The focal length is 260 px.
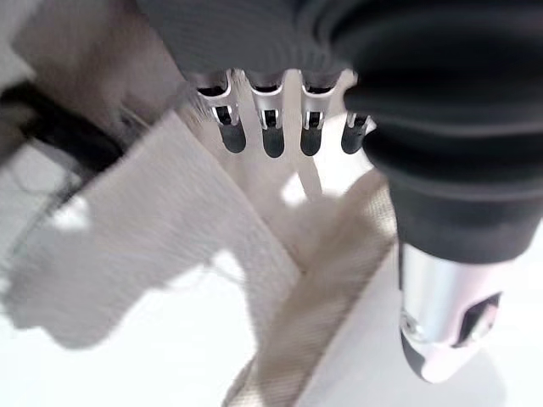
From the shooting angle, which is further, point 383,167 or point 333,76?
point 333,76

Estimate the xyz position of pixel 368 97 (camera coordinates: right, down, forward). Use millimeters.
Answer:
(22, -29, 64)

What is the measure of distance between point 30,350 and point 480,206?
416 mm

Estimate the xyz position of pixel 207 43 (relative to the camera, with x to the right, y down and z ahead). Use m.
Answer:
(-0.021, -0.053, 0.080)

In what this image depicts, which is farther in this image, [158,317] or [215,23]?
[158,317]

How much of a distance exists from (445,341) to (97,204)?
1.152 ft

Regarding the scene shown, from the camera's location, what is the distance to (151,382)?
269 mm

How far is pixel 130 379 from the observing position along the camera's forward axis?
10.72 inches

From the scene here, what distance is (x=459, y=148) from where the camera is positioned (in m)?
0.060

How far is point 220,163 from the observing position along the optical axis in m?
0.309

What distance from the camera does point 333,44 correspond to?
6.4 cm

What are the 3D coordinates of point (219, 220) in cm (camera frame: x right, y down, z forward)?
(-6.3, 0.1, 28.6)

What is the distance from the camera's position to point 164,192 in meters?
0.302

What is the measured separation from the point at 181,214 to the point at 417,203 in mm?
260

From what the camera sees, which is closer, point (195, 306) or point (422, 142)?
point (422, 142)

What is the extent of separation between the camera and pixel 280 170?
295 mm

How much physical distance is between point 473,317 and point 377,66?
0.103 meters

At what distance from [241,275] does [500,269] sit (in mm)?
217

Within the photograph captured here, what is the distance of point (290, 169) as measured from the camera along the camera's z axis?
29.5cm

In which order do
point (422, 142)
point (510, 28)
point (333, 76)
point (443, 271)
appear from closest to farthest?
point (510, 28) → point (422, 142) → point (443, 271) → point (333, 76)

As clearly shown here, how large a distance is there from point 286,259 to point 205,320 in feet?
0.340

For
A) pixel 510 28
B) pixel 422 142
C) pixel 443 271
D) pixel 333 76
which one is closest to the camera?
pixel 510 28

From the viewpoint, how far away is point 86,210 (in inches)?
12.22
